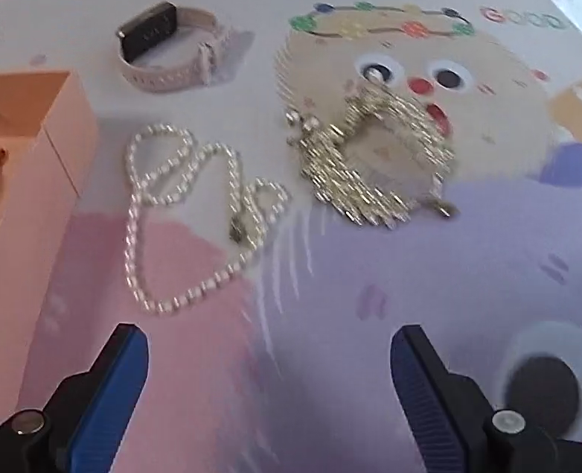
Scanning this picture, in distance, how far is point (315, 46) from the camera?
26.5 centimetres

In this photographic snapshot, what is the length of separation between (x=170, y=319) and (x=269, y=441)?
0.202 feet

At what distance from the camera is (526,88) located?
0.260 metres

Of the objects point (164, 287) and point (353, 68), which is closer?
point (164, 287)

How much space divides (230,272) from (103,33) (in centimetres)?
19.9

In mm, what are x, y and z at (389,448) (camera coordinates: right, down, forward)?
(37, 79, 156)

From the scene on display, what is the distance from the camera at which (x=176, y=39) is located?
0.869 ft

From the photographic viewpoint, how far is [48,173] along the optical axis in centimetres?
17.1

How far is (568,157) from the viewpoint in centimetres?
23.1

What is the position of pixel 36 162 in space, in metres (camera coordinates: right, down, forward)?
(-0.100, -0.028, 0.160)

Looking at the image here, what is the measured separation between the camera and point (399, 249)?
19.7cm

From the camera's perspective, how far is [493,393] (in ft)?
0.544

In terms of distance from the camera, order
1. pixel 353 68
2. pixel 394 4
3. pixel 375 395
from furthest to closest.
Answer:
pixel 394 4
pixel 353 68
pixel 375 395

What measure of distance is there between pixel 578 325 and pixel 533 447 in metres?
0.145

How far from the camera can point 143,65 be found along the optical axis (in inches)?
9.87

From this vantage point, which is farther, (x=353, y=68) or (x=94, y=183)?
(x=353, y=68)

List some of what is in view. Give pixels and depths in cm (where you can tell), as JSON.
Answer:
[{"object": "silver rhinestone necklace", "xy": [373, 155]}, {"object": "pearl necklace", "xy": [179, 214]}, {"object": "pink open box", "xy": [27, 259], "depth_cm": 16.0}, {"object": "pink-strapped smartwatch", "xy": [172, 51], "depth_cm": 25.9}]

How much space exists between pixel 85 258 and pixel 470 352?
0.168m
